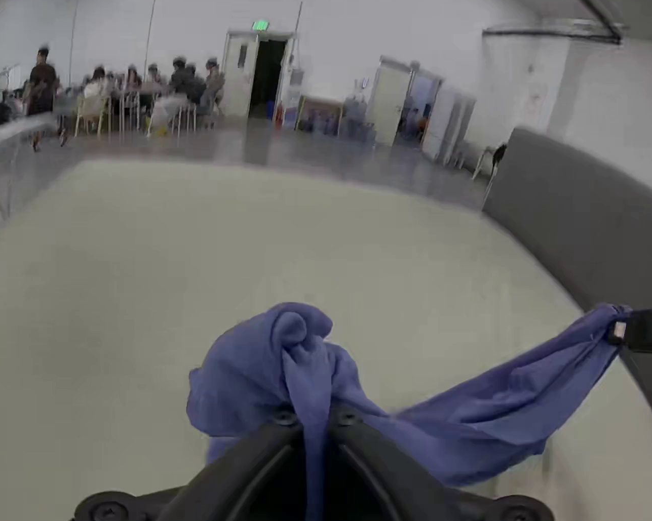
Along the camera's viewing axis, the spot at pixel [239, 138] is 4.2 metres out.
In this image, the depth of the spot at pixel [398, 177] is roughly 4.1 metres.
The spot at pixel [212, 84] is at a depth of 4.2 metres.
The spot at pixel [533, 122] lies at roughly 5.9 metres from the camera.
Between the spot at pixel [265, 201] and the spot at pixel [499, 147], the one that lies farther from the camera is the spot at pixel [499, 147].
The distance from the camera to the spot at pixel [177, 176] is 0.9 metres.
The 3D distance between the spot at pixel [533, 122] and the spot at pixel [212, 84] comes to 7.8 metres.
